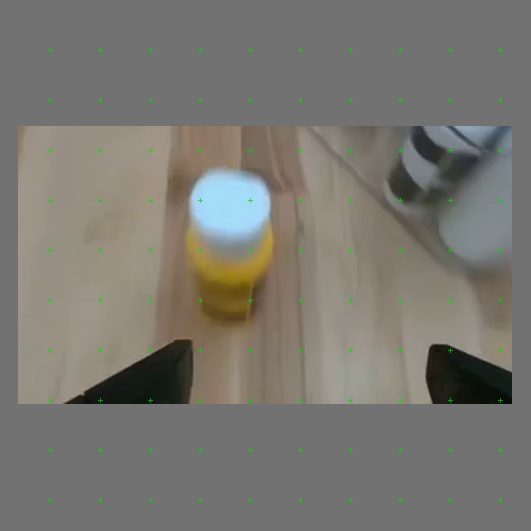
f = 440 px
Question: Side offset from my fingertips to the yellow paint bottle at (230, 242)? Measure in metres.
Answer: left 0.024

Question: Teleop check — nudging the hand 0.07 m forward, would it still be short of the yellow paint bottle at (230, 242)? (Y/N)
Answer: N

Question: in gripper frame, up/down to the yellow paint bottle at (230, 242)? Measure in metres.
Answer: up 0.017

